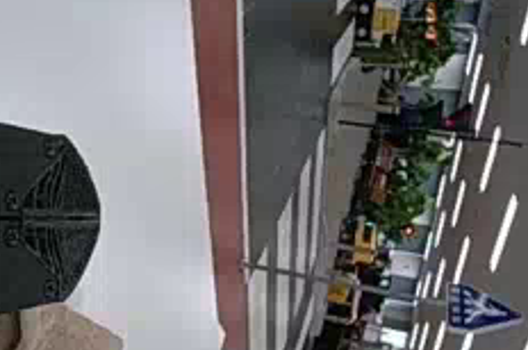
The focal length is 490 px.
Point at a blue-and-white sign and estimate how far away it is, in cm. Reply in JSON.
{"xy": [479, 314], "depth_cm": 327.2}
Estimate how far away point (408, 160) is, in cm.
1040.6
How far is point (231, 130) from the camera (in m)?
3.12
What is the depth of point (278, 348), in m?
5.59
